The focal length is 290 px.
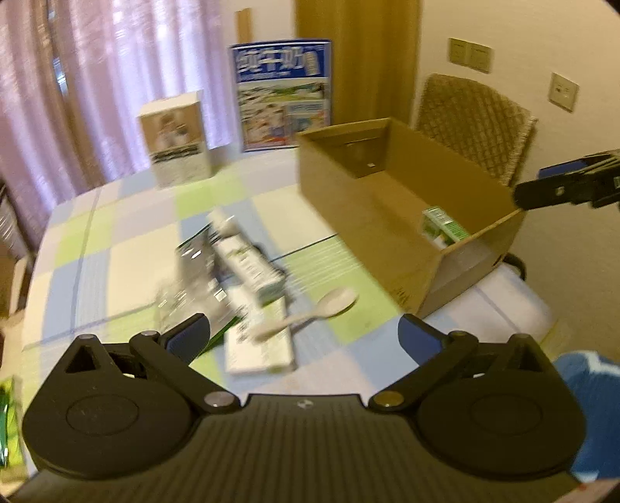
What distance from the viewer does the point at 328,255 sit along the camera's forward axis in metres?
0.447

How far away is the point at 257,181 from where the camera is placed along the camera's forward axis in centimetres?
60.2

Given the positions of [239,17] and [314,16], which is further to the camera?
[239,17]

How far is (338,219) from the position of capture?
17.65 inches

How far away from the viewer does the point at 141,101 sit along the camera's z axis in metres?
1.159

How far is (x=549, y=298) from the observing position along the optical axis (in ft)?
2.436

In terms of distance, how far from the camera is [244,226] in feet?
1.627

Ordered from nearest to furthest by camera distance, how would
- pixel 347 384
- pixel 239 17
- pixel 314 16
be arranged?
pixel 347 384 < pixel 314 16 < pixel 239 17

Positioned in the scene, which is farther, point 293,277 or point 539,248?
point 539,248

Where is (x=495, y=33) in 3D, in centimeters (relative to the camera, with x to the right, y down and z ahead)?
(57.7, -65.0, 55.0)

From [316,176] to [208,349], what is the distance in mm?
312

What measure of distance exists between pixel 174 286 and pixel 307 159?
0.292 meters

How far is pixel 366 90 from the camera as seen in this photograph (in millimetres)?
866

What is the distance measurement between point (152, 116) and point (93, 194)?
0.980 feet

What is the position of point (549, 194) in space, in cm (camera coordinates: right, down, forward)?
(17.2, -3.7, 14.8)

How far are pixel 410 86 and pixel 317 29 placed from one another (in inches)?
18.93

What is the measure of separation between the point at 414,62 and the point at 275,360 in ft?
3.630

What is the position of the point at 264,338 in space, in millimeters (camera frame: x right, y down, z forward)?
(-47, 104, 314)

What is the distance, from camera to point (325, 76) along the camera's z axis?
1.943ft

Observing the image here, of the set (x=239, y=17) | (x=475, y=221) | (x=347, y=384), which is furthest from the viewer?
(x=239, y=17)

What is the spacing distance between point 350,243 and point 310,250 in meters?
0.064

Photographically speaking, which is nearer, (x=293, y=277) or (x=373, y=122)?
(x=293, y=277)

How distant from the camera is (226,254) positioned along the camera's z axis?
1.257 ft
